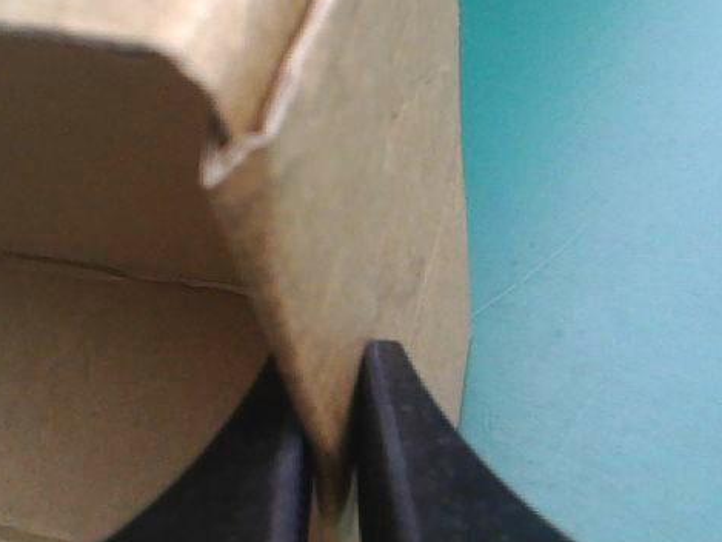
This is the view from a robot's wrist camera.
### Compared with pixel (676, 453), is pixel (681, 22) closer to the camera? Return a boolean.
false

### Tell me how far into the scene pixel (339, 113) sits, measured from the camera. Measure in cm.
about 8.7 cm

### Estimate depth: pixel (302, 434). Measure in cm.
about 9.4 cm

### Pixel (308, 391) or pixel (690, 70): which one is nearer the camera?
pixel (308, 391)

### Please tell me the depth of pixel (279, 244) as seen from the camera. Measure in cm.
about 7.6 cm

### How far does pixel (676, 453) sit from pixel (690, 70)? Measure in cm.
about 14.7 cm

